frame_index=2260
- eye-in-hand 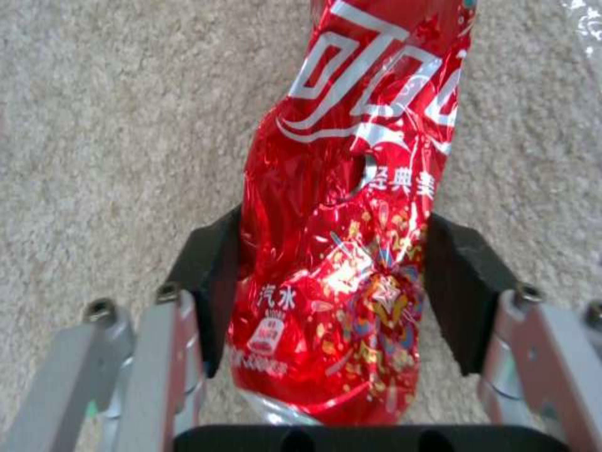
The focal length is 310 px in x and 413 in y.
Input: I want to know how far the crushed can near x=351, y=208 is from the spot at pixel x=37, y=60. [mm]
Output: roughly 158 millimetres
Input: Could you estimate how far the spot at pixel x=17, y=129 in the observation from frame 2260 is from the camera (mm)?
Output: roughly 144 millimetres
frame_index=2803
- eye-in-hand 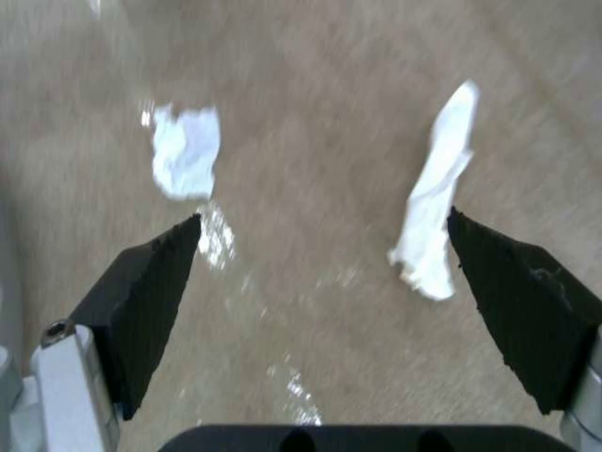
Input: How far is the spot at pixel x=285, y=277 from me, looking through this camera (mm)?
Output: roughly 389 millimetres
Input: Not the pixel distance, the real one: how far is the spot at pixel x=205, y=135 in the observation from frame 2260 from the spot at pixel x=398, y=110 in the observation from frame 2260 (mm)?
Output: roughly 80 millimetres
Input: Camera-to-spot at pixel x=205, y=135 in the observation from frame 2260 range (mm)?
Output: roughly 131 millimetres
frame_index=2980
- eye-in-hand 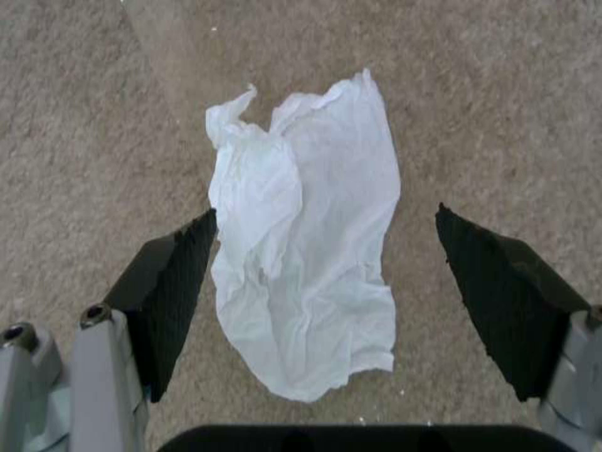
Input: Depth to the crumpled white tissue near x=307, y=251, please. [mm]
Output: roughly 133 millimetres
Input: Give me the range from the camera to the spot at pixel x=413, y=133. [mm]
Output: roughly 154 millimetres
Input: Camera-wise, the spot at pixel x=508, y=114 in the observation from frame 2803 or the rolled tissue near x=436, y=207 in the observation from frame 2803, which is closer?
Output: the rolled tissue near x=436, y=207 in the observation from frame 2803
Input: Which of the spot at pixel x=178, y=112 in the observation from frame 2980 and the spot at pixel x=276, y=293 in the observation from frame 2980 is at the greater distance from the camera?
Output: the spot at pixel x=178, y=112 in the observation from frame 2980
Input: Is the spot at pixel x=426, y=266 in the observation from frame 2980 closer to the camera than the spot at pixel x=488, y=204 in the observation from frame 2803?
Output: yes
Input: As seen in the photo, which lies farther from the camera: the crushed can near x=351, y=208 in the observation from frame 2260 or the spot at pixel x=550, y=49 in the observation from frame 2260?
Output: the spot at pixel x=550, y=49 in the observation from frame 2260
